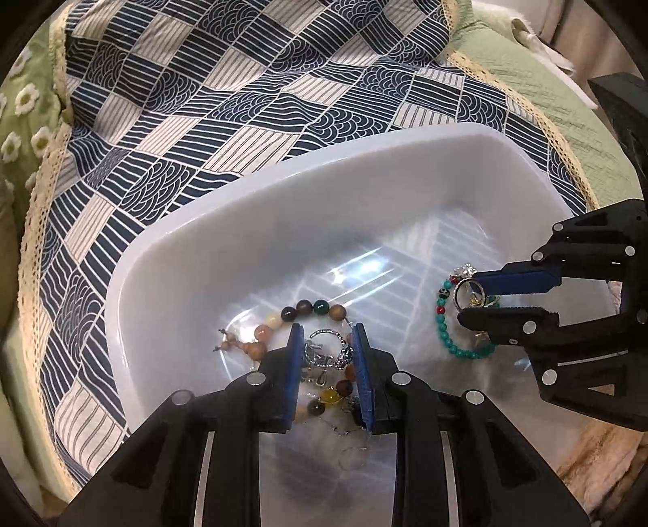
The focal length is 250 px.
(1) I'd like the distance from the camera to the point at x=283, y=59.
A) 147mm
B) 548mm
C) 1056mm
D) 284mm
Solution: D
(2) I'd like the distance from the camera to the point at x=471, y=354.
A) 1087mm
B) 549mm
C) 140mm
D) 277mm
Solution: C
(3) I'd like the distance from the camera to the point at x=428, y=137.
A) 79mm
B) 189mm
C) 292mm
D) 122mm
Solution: D
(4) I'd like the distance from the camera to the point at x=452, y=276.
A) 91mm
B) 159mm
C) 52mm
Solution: B
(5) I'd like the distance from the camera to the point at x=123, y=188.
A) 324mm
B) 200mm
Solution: B
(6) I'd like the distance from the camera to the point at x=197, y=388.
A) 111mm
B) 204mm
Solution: A
